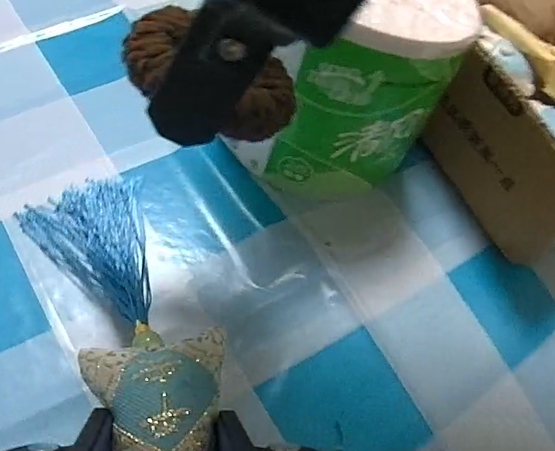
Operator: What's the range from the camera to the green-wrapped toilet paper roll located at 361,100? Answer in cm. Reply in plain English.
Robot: The green-wrapped toilet paper roll located at 361,100 is at a depth of 21.1 cm.
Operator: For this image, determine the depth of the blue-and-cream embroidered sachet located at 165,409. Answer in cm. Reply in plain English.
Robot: The distance between the lens and the blue-and-cream embroidered sachet located at 165,409 is 13.2 cm.
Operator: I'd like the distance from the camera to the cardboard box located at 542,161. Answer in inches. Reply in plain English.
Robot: Looking through the camera, the cardboard box located at 542,161 is about 9.1 in away.
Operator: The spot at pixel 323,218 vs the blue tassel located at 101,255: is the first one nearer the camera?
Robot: Nope.
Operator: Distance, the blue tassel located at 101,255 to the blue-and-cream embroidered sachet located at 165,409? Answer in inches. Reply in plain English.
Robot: The blue tassel located at 101,255 and the blue-and-cream embroidered sachet located at 165,409 are 3.9 in apart.
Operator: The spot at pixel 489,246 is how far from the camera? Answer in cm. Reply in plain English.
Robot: Along the camera's viewing axis, the spot at pixel 489,246 is 27.8 cm out.
